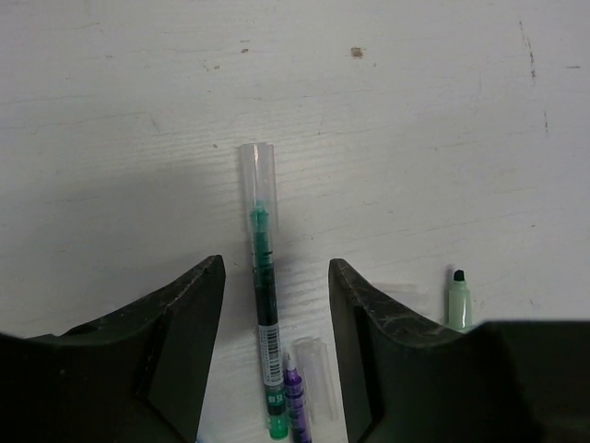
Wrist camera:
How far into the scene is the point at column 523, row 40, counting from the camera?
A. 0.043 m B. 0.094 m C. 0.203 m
C. 0.203 m

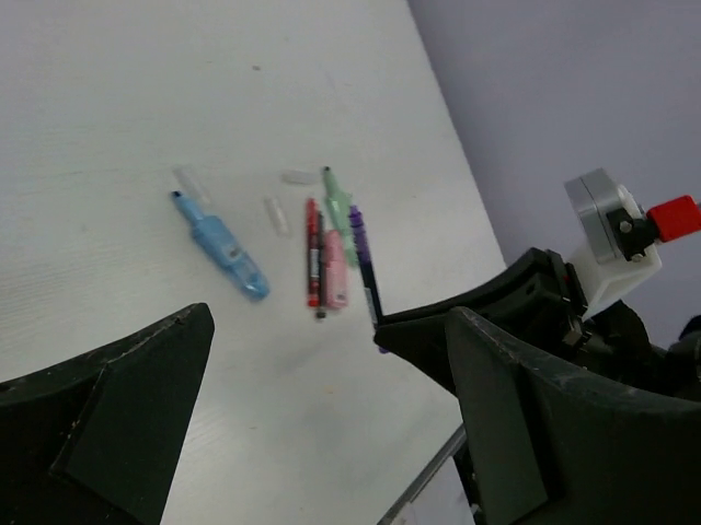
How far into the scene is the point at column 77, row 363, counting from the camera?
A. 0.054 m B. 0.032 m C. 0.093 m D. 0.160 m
C. 0.093 m

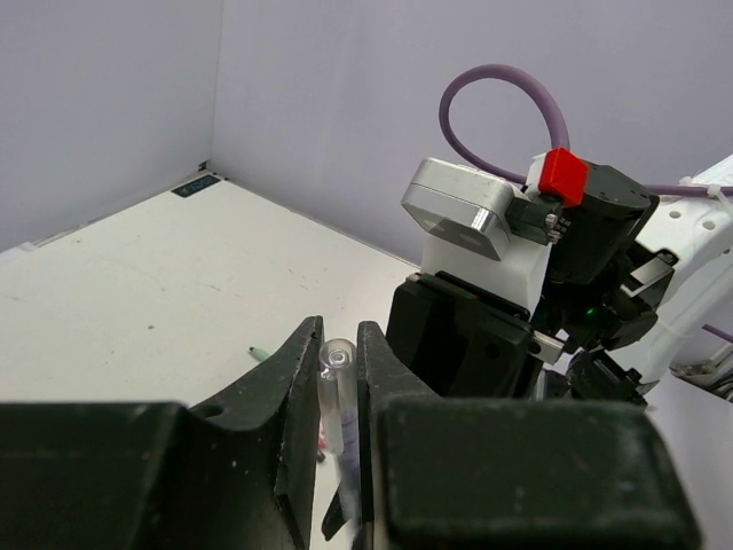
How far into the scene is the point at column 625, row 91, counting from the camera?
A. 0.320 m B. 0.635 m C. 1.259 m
B. 0.635 m

